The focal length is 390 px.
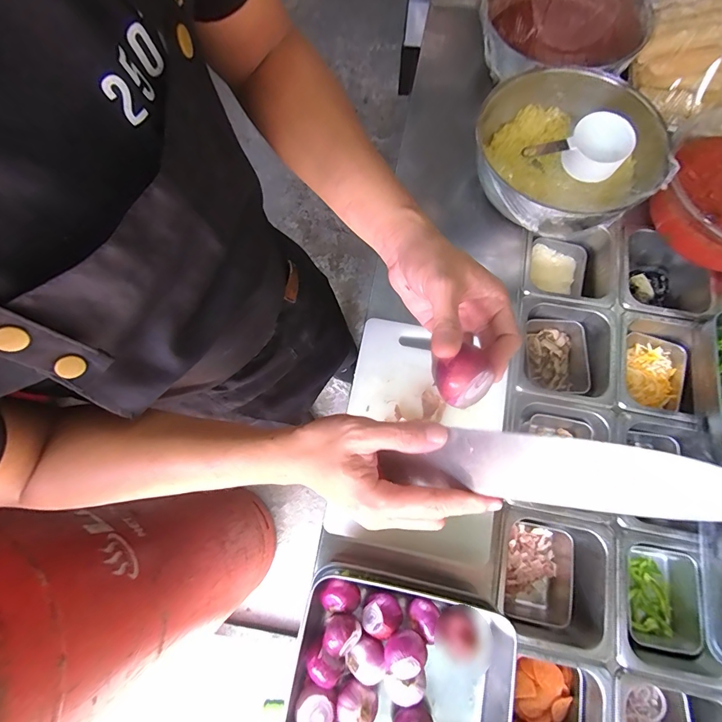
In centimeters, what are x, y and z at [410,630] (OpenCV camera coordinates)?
(5.9, 32.3, 46.4)

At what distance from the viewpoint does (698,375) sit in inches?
24.74

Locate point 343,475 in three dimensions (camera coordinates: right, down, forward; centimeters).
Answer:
(-1.3, 8.6, 28.8)

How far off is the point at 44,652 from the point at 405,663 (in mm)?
376

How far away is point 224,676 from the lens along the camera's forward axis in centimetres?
106.2

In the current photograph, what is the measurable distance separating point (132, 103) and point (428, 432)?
10.60 inches

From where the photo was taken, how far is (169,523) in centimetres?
72.4

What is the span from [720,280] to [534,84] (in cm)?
51.5

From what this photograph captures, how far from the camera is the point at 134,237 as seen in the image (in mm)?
220

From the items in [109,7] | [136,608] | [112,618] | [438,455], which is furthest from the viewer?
[136,608]

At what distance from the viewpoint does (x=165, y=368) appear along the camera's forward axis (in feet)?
1.057

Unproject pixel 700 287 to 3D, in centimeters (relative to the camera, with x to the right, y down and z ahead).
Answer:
(65.7, -14.3, 74.8)

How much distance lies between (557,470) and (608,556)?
46.1cm

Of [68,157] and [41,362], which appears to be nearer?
[68,157]

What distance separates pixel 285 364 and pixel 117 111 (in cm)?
41.5

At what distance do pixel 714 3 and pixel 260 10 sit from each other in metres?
0.996

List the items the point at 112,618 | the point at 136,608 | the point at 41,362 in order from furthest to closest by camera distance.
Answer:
the point at 136,608, the point at 112,618, the point at 41,362

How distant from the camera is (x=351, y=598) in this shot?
0.481 m

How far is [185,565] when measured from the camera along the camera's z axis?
70.0 cm

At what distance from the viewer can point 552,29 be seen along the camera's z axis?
869mm

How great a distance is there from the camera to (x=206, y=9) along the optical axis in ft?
0.871

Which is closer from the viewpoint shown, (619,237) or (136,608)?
(136,608)

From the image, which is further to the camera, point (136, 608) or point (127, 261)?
point (136, 608)
